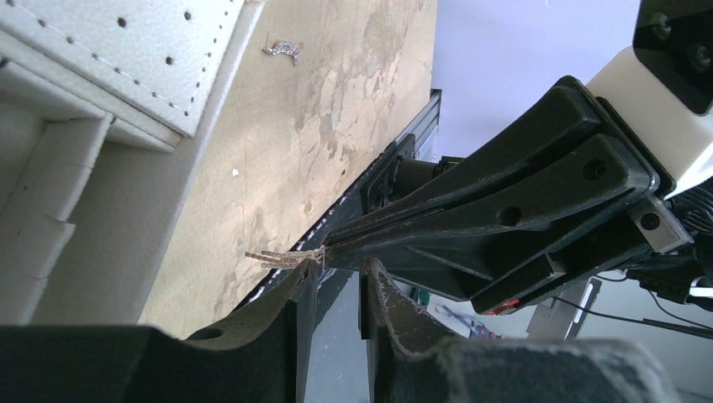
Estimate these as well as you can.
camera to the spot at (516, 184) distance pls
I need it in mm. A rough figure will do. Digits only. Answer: 141
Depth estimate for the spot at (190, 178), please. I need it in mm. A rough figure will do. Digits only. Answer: 91
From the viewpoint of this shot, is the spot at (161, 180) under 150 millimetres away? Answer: yes
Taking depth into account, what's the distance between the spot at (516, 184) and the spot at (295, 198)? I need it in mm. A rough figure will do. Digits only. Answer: 206
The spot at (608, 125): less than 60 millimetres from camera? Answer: no
